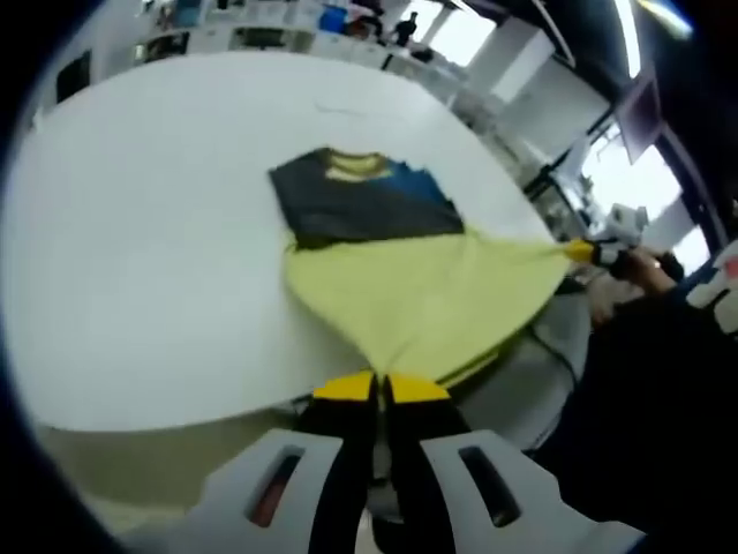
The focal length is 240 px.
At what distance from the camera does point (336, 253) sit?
302mm

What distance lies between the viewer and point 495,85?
287.8cm

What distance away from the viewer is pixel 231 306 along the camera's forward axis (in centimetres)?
23.4

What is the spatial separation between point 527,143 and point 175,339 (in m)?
2.842

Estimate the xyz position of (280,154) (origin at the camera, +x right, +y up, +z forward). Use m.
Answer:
(-0.172, 0.208, 0.376)

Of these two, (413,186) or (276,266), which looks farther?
(413,186)

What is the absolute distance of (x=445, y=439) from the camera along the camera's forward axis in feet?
0.203

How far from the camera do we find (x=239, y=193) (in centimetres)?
30.4

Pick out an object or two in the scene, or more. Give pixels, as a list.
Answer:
- white round table (138,254)

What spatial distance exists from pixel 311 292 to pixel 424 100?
42.80 inches

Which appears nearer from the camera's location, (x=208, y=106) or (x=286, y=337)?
(x=286, y=337)

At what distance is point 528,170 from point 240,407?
8.593 feet

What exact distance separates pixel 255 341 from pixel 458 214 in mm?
462

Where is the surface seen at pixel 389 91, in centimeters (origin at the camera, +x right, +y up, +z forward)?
(4.5, 72.0, 79.3)

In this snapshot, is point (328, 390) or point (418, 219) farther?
point (418, 219)

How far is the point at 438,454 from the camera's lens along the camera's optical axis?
55mm

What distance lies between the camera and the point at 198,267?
234 mm

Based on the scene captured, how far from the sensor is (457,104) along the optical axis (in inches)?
108.51
